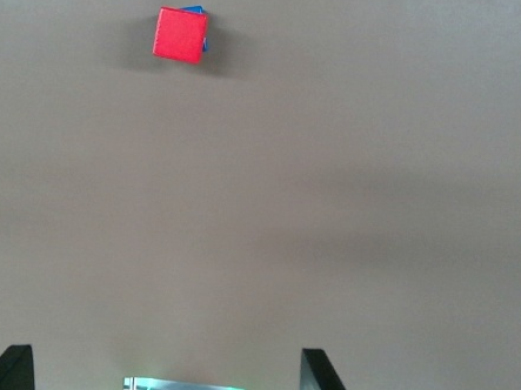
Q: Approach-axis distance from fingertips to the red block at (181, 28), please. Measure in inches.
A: Approx. 12.8 inches.
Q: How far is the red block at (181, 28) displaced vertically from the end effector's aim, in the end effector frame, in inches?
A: Up 7.6 inches.
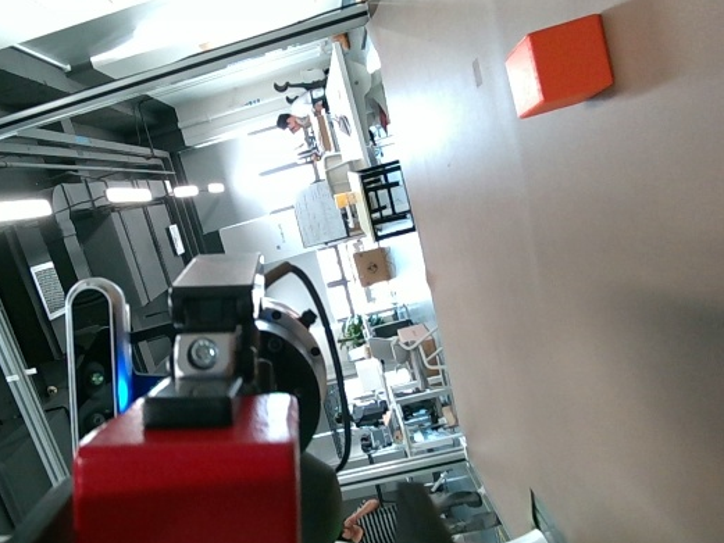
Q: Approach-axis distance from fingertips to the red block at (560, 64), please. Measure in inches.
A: Approx. 8.7 inches.
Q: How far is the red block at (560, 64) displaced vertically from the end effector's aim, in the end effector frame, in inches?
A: Up 7.7 inches.
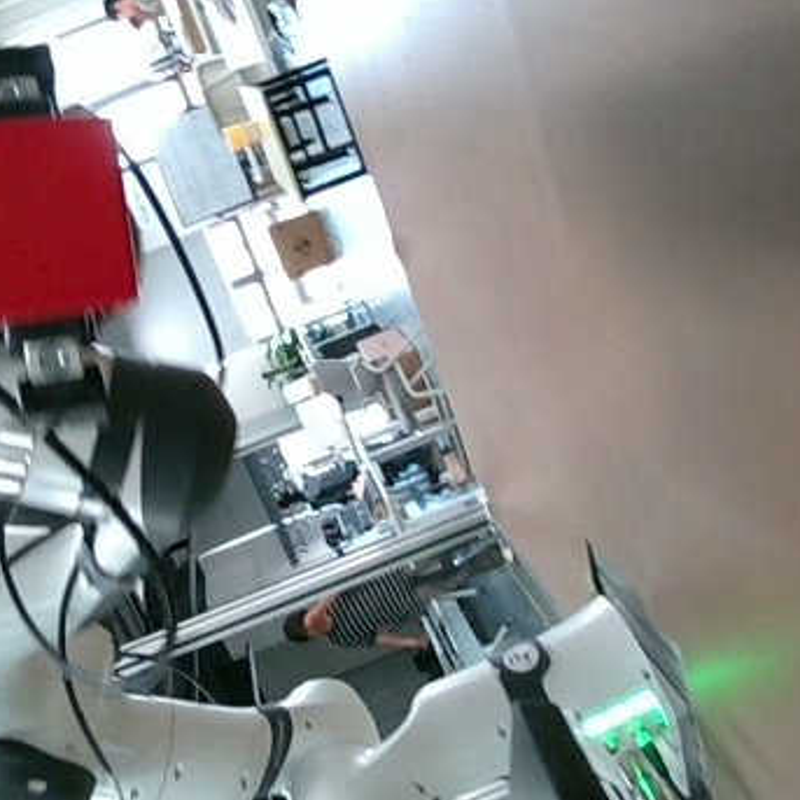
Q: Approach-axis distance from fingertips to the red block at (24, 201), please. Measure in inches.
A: Approx. 6.2 inches.
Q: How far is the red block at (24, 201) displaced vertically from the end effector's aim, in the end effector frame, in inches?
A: Up 4.2 inches.
